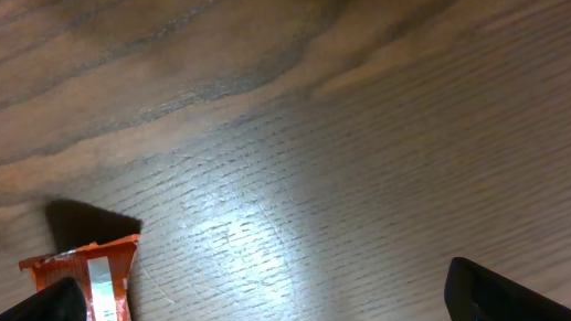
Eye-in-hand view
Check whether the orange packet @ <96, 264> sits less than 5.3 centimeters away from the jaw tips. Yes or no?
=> no
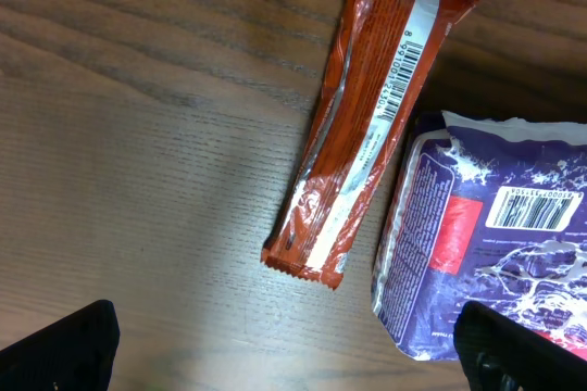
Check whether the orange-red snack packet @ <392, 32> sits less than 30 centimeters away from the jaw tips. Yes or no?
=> yes
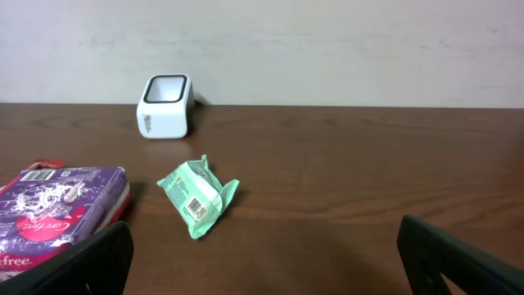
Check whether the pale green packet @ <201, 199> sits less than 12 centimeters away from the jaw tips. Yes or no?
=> no
